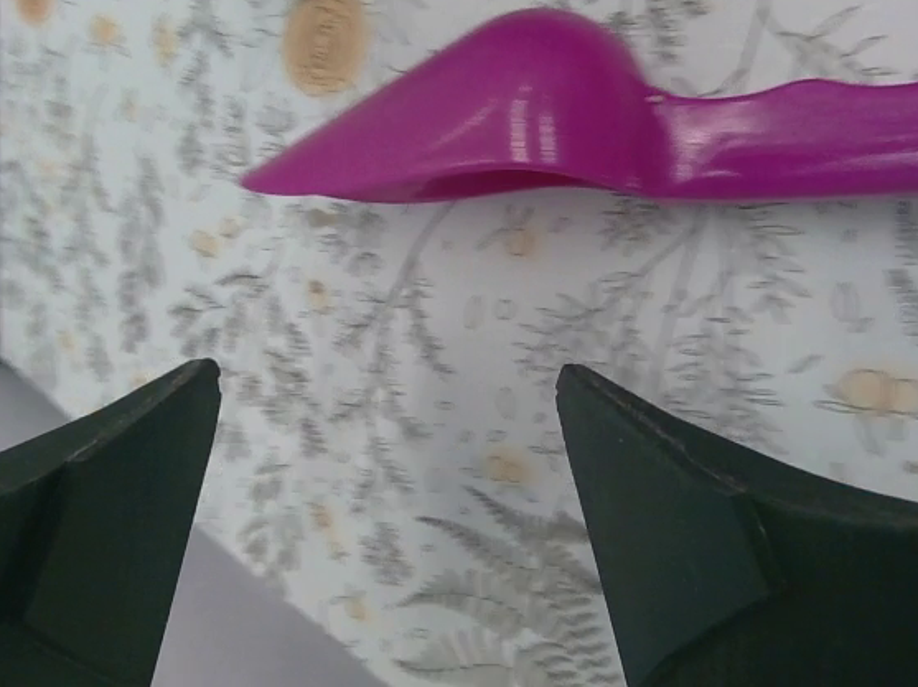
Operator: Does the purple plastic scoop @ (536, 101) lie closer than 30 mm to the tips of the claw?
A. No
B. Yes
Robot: A. No
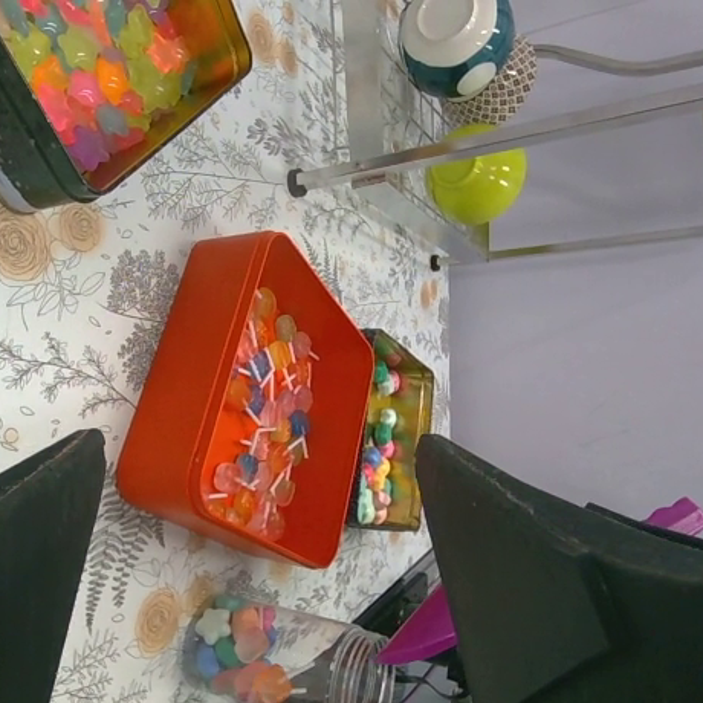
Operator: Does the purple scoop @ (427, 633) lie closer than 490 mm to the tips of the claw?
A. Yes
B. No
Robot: A. Yes
